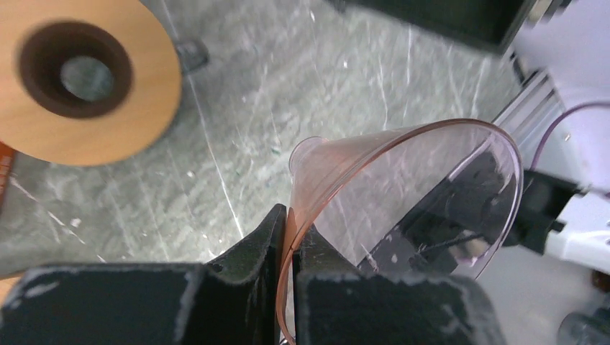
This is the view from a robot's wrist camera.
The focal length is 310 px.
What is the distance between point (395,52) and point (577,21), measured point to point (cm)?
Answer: 28.4 centimetres
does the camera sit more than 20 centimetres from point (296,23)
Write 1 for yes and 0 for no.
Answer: 1
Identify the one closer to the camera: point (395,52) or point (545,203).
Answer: point (545,203)
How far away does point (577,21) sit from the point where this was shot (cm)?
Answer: 44.7 centimetres
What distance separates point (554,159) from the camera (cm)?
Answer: 55.5 centimetres
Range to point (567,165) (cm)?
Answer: 57.1 centimetres
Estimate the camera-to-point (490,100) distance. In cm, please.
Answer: 48.3 centimetres
